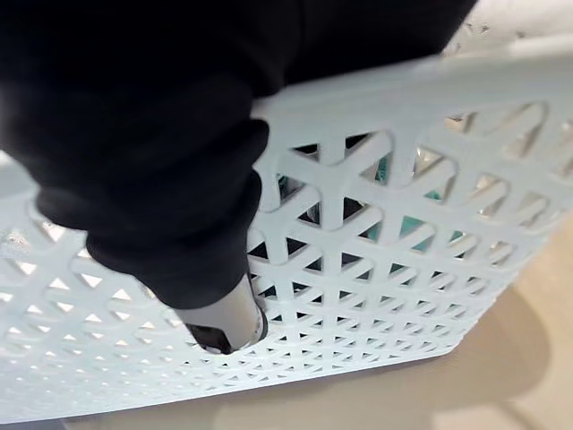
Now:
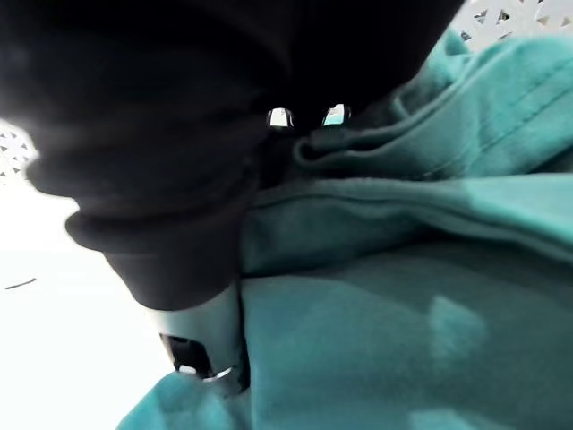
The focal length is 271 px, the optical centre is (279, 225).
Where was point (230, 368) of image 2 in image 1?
on the gripper
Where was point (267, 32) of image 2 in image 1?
on the gripper
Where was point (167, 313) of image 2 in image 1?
moved
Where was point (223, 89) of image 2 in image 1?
on the gripper
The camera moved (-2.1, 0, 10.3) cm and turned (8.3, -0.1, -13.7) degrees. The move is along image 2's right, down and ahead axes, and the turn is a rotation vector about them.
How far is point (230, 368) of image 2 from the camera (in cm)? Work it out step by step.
Match in image 1: it moves with the camera, so can't triangulate
Estimated depth ≈ 8.7 cm
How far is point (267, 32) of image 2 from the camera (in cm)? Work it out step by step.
Match in image 1: it moves with the camera, so can't triangulate
Estimated depth ≈ 4.7 cm
